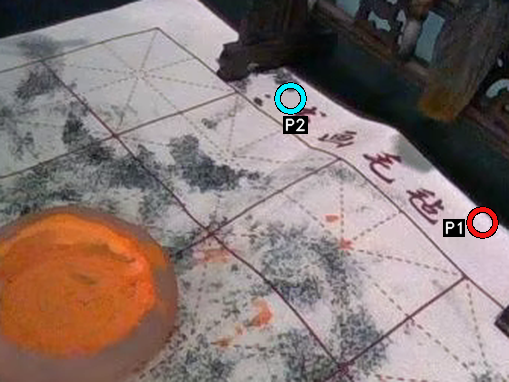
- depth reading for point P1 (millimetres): 353
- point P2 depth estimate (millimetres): 425
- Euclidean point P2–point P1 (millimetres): 154
